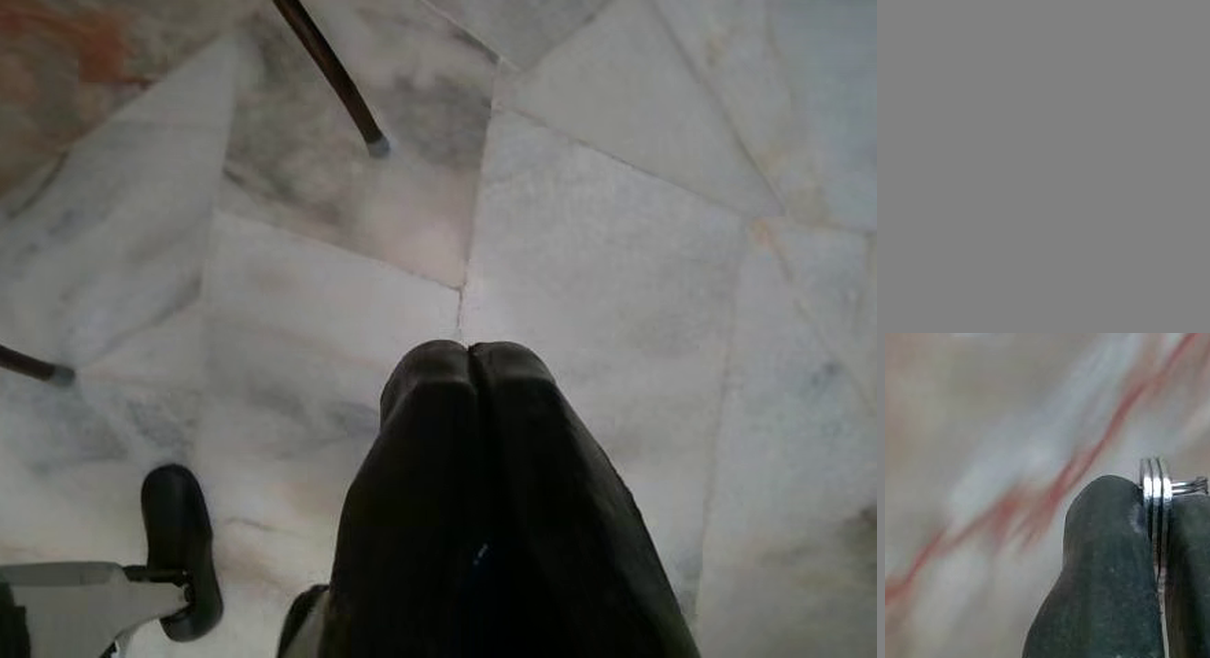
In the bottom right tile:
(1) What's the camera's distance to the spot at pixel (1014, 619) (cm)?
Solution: 19.8 centimetres
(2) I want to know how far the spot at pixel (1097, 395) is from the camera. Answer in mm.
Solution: 189 millimetres
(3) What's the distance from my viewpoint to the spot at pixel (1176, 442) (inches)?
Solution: 8.7 inches
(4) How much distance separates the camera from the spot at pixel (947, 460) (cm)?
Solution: 16.5 centimetres
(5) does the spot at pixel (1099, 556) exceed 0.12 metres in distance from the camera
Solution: no
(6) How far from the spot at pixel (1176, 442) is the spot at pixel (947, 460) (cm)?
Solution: 10.3 centimetres
